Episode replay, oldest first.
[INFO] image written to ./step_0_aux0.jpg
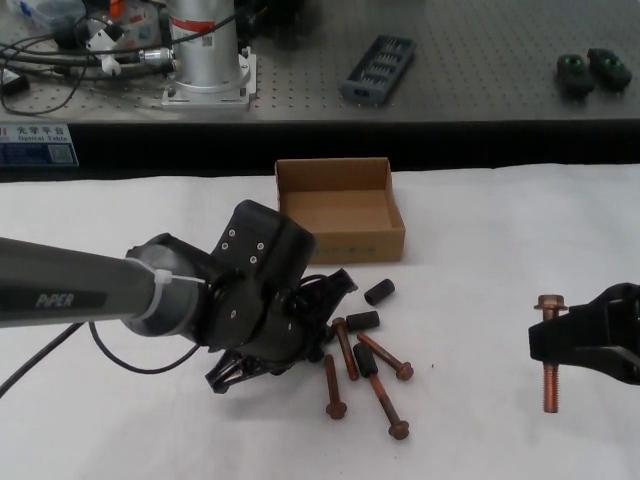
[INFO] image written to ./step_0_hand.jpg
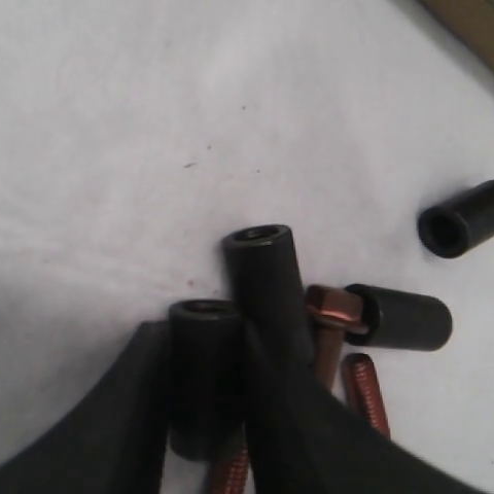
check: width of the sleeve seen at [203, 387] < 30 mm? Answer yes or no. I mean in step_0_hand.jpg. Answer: Yes
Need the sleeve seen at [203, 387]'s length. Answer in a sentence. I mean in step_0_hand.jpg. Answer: It's 34 mm long.
